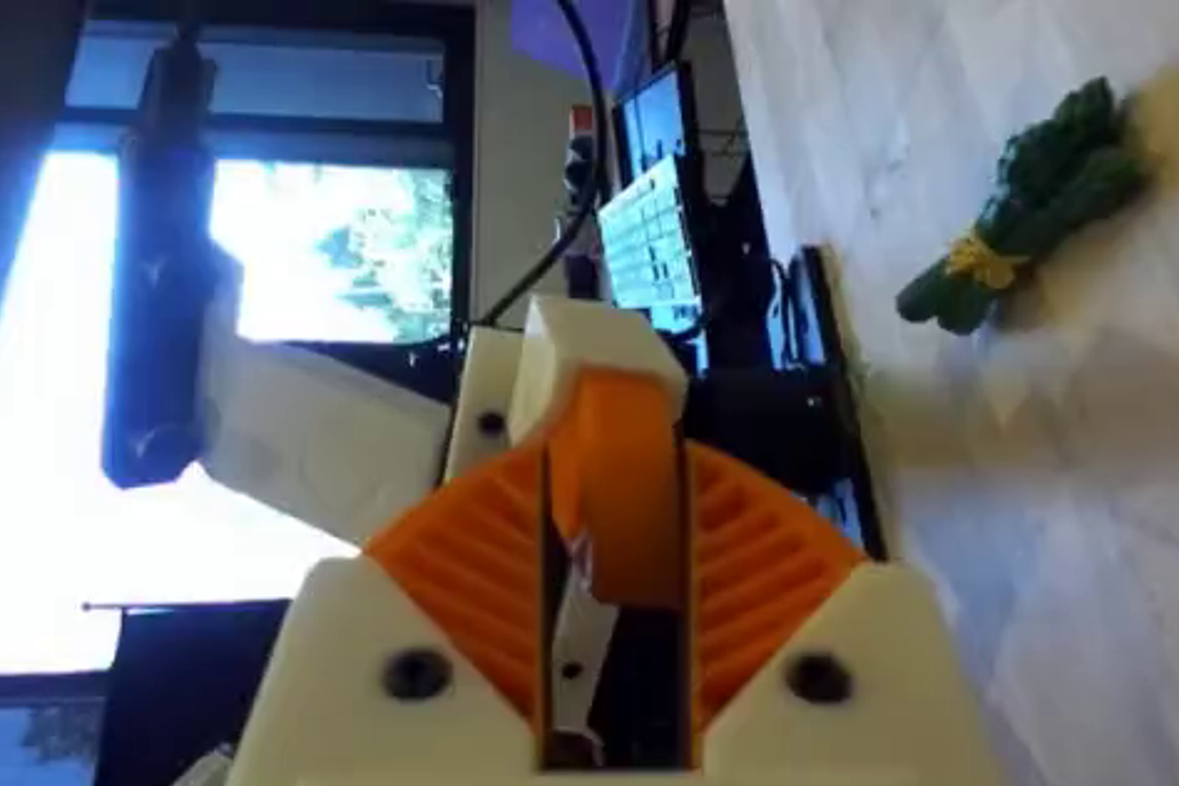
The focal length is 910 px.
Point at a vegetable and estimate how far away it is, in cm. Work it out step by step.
Location: (1031, 212)
Endpoints: (902, 314), (1128, 120)
Size in the image = √((1128 - 902)² + (314 - 120)²) = 298 px
Physical size ≈ 9.3 cm
Depth = focal length · physical size / size in the image = 910 · 9.3 / 298 = 28.4 cm
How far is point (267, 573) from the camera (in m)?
2.408
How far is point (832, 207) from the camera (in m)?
0.479
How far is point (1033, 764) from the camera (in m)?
0.298
